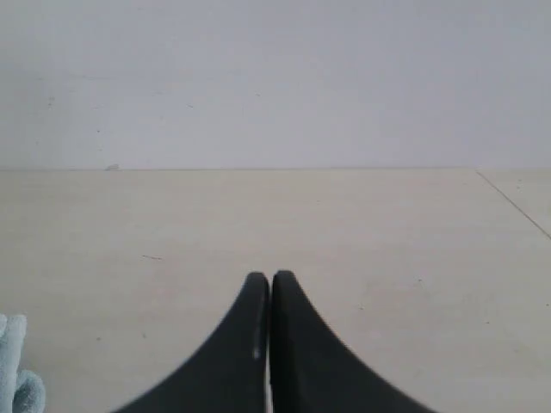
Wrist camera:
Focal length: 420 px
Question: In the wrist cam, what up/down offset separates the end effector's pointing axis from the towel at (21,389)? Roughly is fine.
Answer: Jog 0.19 m down.

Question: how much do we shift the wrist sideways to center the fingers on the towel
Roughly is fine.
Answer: 0.19 m to the left, approximately.

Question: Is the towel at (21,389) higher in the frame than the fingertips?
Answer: No.

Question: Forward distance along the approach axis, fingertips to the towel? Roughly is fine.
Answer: Around 0.15 m to go.

